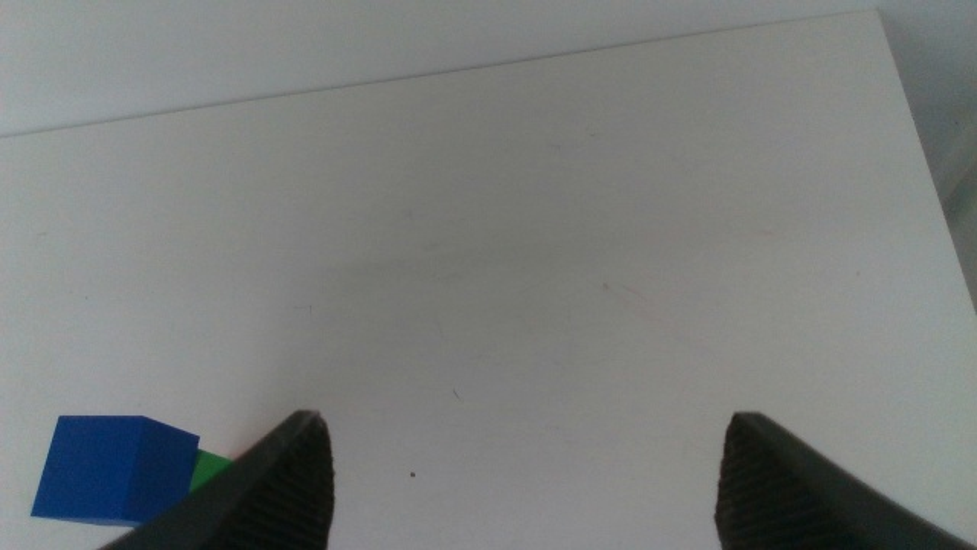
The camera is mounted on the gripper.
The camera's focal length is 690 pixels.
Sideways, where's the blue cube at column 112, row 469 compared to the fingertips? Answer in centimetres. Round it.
20 cm left to line up with the blue cube at column 112, row 469.

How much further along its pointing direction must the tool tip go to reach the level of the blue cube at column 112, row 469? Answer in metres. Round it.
0.20 m from the fingertips.

